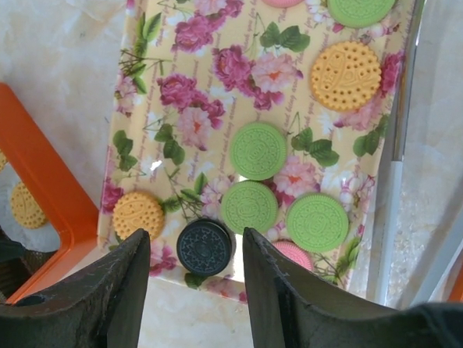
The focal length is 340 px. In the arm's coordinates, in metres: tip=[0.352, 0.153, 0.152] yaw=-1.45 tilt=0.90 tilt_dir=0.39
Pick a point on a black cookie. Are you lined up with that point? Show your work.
Black cookie: at (204, 246)
Going straight down, the gripper lands at: (248, 213)
Offset right in the image: about -0.036 m
Offset up in the image: about -0.028 m
Image right, in the arm's axes = (cos(yaw), sin(yaw)) = (cos(-1.45), sin(-1.45)) = (0.121, -0.993)
Image up, in the arm's axes = (-sin(yaw), cos(yaw)) = (0.993, 0.121)
Move = offset right * image right + offset up * image up = -0.036 * (0.121, -0.993) + (-0.028) * (0.993, 0.121) = (-0.032, 0.032) m
Target = tip + move = (0.352, 0.153) + (-0.032, 0.032) = (0.320, 0.185) m
Distance to move = sqrt((-0.032)^2 + 0.032^2) = 0.045 m
Lined up (within 0.02 m)? 0.045 >= 0.02, so no
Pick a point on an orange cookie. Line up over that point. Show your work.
Orange cookie: at (137, 215)
Going straight down, the gripper lands at: (248, 213)
Offset right in the image: about -0.096 m
Offset up in the image: about -0.004 m
Image right, in the arm's axes = (cos(yaw), sin(yaw)) = (cos(-1.45), sin(-1.45)) = (0.121, -0.993)
Image up, in the arm's axes = (-sin(yaw), cos(yaw)) = (0.993, 0.121)
Move = offset right * image right + offset up * image up = -0.096 * (0.121, -0.993) + (-0.004) * (0.993, 0.121) = (-0.016, 0.095) m
Target = tip + move = (0.352, 0.153) + (-0.016, 0.095) = (0.336, 0.248) m
Distance to move = sqrt((-0.016)^2 + 0.095^2) = 0.096 m
Lined up to begin with (within 0.02 m)? 0.096 >= 0.02, so no
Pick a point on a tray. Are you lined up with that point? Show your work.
Tray: at (186, 116)
Going straight down, the gripper lands at: (248, 213)
Offset right in the image: about -0.053 m
Offset up in the image: about 0.081 m
Image right, in the arm's axes = (cos(yaw), sin(yaw)) = (cos(-1.45), sin(-1.45)) = (0.121, -0.993)
Image up, in the arm's axes = (-sin(yaw), cos(yaw)) = (0.993, 0.121)
Move = offset right * image right + offset up * image up = -0.053 * (0.121, -0.993) + 0.081 * (0.993, 0.121) = (0.074, 0.062) m
Target = tip + move = (0.352, 0.153) + (0.074, 0.062) = (0.426, 0.215) m
Distance to move = sqrt(0.074^2 + 0.062^2) = 0.097 m
Lined up (within 0.02 m)? 0.097 >= 0.02, so no
